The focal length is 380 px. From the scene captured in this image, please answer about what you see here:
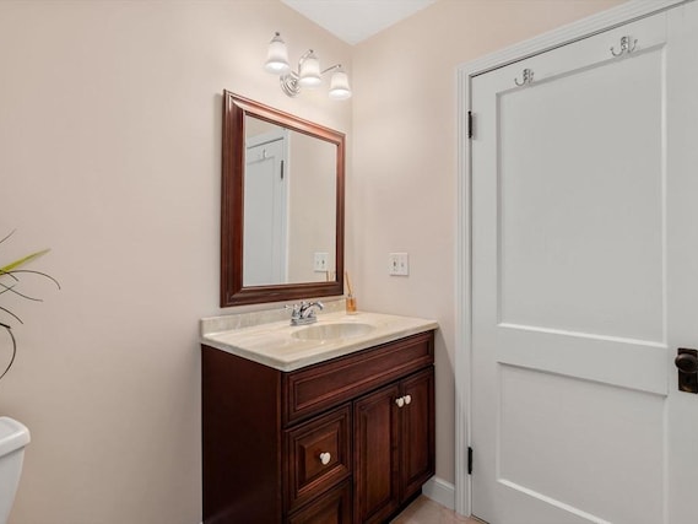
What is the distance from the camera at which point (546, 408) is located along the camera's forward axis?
157 centimetres

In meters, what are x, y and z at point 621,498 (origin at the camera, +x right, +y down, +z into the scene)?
(0.99, 0.86, 1.41)

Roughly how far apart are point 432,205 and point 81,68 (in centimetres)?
152

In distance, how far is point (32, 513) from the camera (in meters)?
1.15

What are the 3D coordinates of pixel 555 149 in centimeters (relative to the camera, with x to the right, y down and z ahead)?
(82, -45, 153)

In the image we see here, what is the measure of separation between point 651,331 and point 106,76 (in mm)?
2108

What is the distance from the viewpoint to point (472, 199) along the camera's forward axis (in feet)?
5.77

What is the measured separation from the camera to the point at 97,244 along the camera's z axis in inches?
50.5

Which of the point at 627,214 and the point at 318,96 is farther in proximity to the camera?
the point at 318,96

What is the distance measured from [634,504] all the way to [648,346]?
0.58 m

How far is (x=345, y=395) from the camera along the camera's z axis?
4.65ft

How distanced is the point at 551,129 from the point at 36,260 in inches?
75.3

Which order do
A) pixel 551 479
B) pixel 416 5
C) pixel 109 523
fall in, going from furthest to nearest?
pixel 416 5 > pixel 551 479 > pixel 109 523

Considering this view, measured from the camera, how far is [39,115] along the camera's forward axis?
1165 mm

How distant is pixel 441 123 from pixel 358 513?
1.76 metres

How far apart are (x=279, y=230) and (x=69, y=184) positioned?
86 centimetres

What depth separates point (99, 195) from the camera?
1289mm

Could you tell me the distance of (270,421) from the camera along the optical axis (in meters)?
1.23

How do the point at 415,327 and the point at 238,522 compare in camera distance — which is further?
the point at 415,327

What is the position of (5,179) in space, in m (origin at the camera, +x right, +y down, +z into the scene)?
(-1.03, -0.25, 1.10)

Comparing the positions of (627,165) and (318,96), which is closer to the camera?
(627,165)

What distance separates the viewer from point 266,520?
1247 millimetres

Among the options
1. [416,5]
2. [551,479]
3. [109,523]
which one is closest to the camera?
[109,523]
